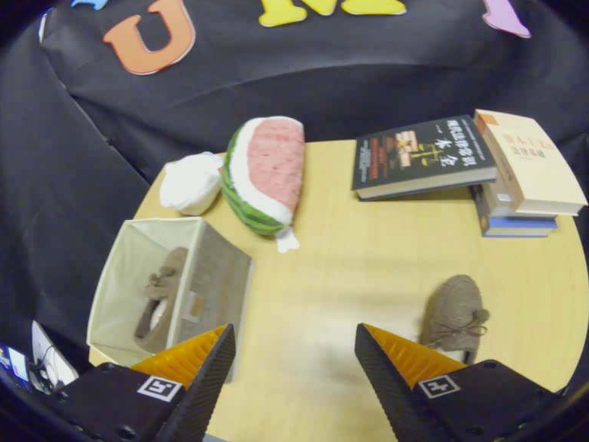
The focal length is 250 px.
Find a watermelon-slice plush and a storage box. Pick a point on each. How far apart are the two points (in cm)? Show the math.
Watermelon-slice plush: pixel (266, 147), depth ≈ 43.0 cm
Storage box: pixel (219, 268), depth ≈ 33.2 cm
Offset across the image ≈ 23.8 cm
Depth offset = 43.0 − 33.2 = 9.8 cm
Distance = √(offset across the image² + depth offset²) = √(23.8² + 9.8²) = 25.7 cm
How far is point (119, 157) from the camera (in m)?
0.77
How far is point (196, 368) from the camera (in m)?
0.09
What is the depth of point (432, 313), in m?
0.28
